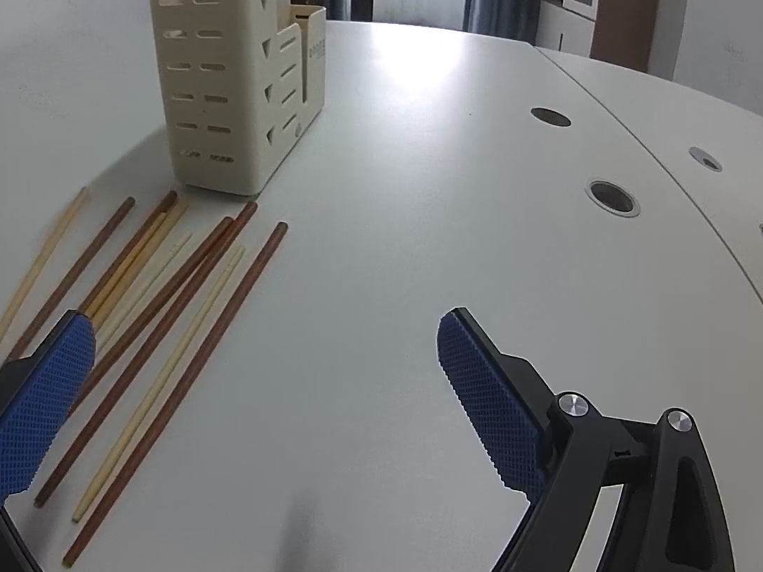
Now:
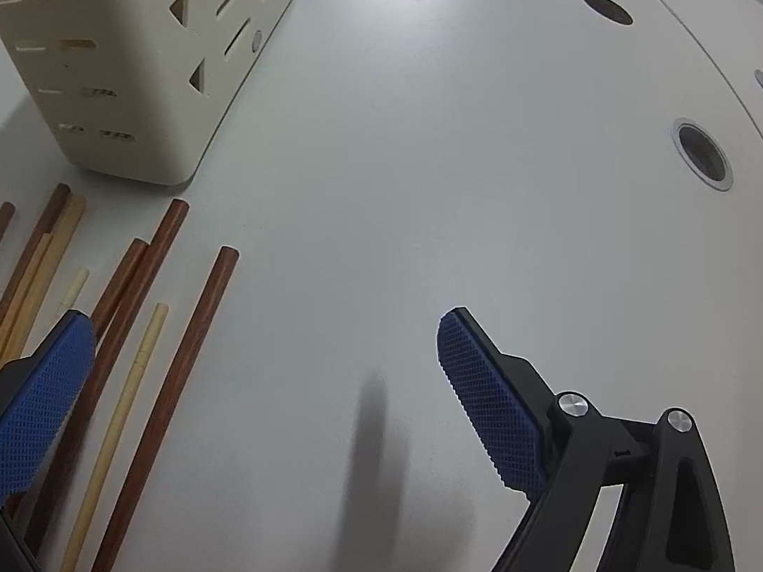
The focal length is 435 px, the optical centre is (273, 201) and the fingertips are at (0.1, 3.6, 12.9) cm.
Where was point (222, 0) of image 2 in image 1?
[285, 96]
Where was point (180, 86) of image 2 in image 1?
[263, 136]
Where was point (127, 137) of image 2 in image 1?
[229, 159]
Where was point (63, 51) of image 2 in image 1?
[205, 102]
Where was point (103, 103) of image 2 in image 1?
[220, 136]
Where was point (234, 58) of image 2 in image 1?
[287, 134]
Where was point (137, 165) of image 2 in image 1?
[227, 181]
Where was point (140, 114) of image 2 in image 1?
[243, 144]
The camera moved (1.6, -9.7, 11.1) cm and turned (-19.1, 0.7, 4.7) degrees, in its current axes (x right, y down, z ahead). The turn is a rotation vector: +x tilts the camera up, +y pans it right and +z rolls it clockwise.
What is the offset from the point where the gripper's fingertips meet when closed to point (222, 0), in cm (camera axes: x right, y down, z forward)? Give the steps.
Same point in image 1: (285, 96)
Lens distortion: too large to triangulate
Depth ≈ 16.7 cm
Right of the camera ≈ -2.2 cm
Down from the camera ≈ -8.4 cm
From the fingertips = (right, down, depth) - fingertips = (-2.2, -8.4, 16.7) - (0.1, 3.6, 12.9) = (-2.3, -12.0, 3.8) cm
If I closed now, would that point be between the fingertips? no
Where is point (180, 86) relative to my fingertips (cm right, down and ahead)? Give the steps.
Same point in image 1: (263, 136)
Lens distortion: small
Without the rotation = (263, 136) rotated by (19.1, -0.7, -4.7) degrees = (244, -25)
Shift in y = -25 - 86 = -111 px
Pixels from centre = -25 - 201 = -226 px
Depth = (focal length * move down - pixels from centre * move ahead) / shift = (435 * (-9.7) - (-226) * 11.1) / (-111) = (-4219.5 - (-2508.6)) / (-111) = -1710.9 / (-111) = 15.4 cm
Right of the camera ≈ -3.5 cm
Down from the camera ≈ -4.2 cm
From the fingertips = (right, down, depth) - fingertips = (-3.5, -4.2, 15.4) - (0.1, 3.6, 12.9) = (-3.6, -7.8, 2.5) cm
If I closed now, would that point be between the fingertips? no
